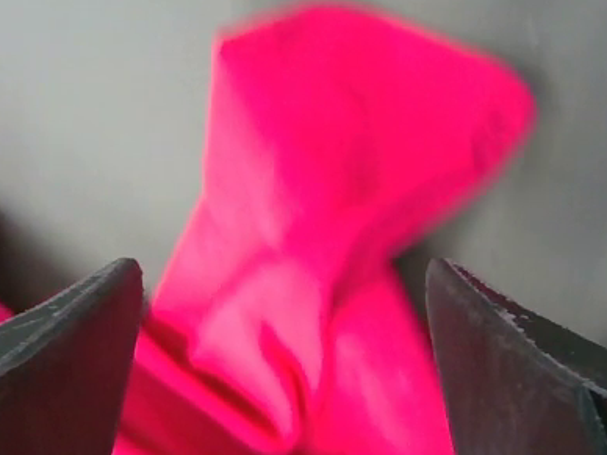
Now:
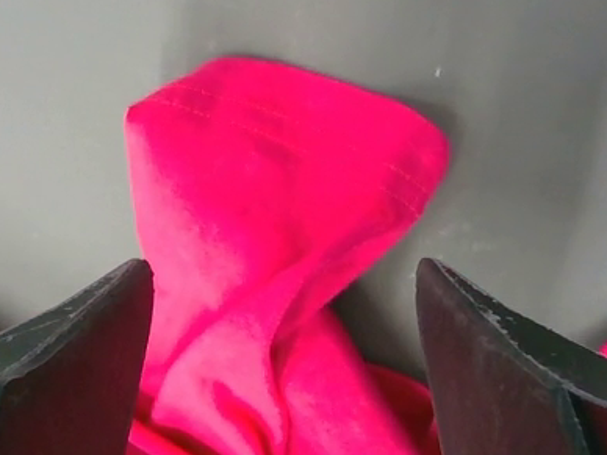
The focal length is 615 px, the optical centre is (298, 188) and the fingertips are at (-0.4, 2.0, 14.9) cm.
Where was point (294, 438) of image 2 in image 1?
[332, 391]
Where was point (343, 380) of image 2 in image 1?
[397, 332]
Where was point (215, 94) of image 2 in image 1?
[307, 38]
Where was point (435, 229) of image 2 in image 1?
[513, 185]
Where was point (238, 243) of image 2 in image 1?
[309, 183]
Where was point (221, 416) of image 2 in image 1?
[263, 359]
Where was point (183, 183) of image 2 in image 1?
[263, 121]
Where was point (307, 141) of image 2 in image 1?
[392, 90]
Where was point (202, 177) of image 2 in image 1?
[283, 116]
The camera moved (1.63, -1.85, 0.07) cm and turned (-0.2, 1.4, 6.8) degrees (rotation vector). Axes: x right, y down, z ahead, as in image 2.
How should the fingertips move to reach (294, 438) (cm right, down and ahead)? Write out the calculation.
Same point in image 1: (332, 391)
Lens distortion: small
Corrected for the turn = (332, 391) rotated by (0.2, -1.4, -6.8) degrees = (341, 384)
Parallax in y = 384 − 438 = -54 px
Pixels from centre = 384 − 188 = 196 px
Depth = (focal length × move down − pixels from centre × move ahead) ÷ parallax = (615 × (-1.85) − 196 × 0.07) ÷ (-54) = (-1137.75 − 13.72) ÷ (-54) = -1151.47 ÷ (-54) = 21.3 cm
Right of the camera = (x − centre x) × depth ÷ focal length = (294 − 298) × 21.3 ÷ 615 = -0.1 cm
Down from the camera = (y − centre y) × depth ÷ focal length = (438 − 188) × 21.3 ÷ 615 = 8.7 cm
From the fingertips = (right, down, depth) − fingertips = (-0.1, 8.7, 21.3) − (-0.4, 2.0, 14.9) = (0.3, 6.7, 6.4) cm
Between the fingers? no
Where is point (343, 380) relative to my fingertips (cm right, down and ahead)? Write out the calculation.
Same point in image 1: (397, 332)
Lens distortion: small
Corrected for the turn = (397, 332) rotated by (0.2, -1.4, -6.8) degrees = (398, 317)
Parallax in y = 317 − 380 = -63 px
Pixels from centre = 317 − 188 = 129 px
Depth = (focal length × move down − pixels from centre × move ahead) ÷ parallax = (615 × (-1.85) − 129 × 0.07) ÷ (-63) = (-1137.75 − 9.03) ÷ (-63) = -1146.78 ÷ (-63) = 18.2 cm
Right of the camera = (x − centre x) × depth ÷ focal length = (343 − 298) × 18.2 ÷ 615 = 1.3 cm
Down from the camera = (y − centre y) × depth ÷ focal length = (380 − 188) × 18.2 ÷ 615 = 5.7 cm
From the fingertips = (right, down, depth) − fingertips = (1.3, 5.7, 18.2) − (-0.4, 2.0, 14.9) = (1.7, 3.7, 3.3) cm
Between the fingers? no
